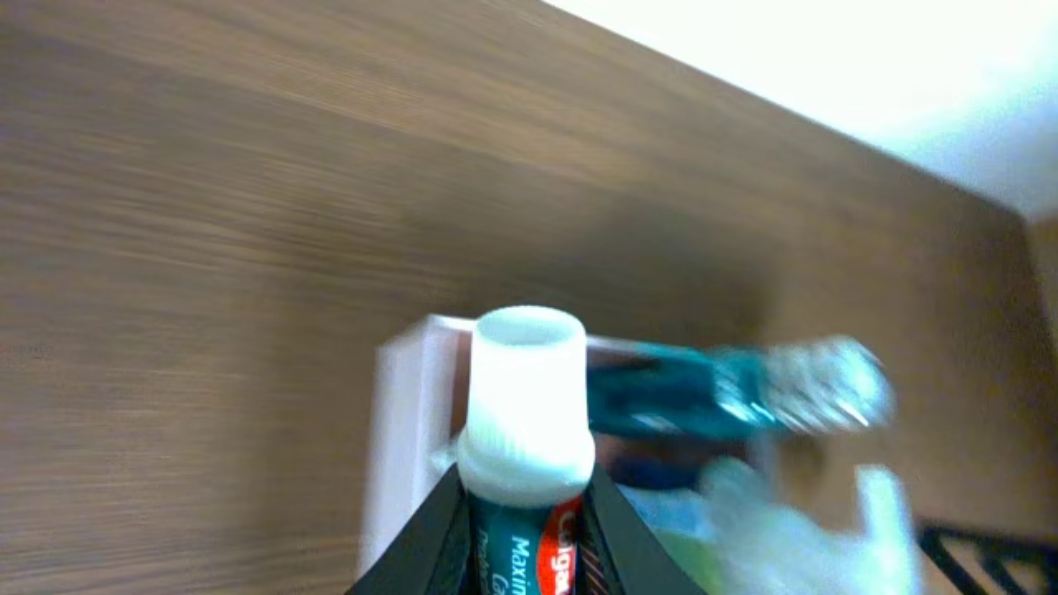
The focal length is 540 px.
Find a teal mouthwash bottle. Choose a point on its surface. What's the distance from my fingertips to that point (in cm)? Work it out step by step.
Where the fingertips would meet: pixel (525, 488), depth ≈ 9.5 cm
Teal mouthwash bottle: pixel (526, 445), depth ≈ 7.9 cm
Forward = object depth - fingertip depth = 7.9 - 9.5 = -1.6 cm
Right of the fingertips ≈ 0.0 cm
Down from the fingertips ≈ -1.2 cm
Distance = sqrt(forward^2 + right^2 + down^2) = sqrt((-1.6)^2 + 0.0^2 + (-1.2)^2) = 2.0 cm
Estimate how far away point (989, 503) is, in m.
0.56
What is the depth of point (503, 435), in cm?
7.9
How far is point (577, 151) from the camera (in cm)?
40.3
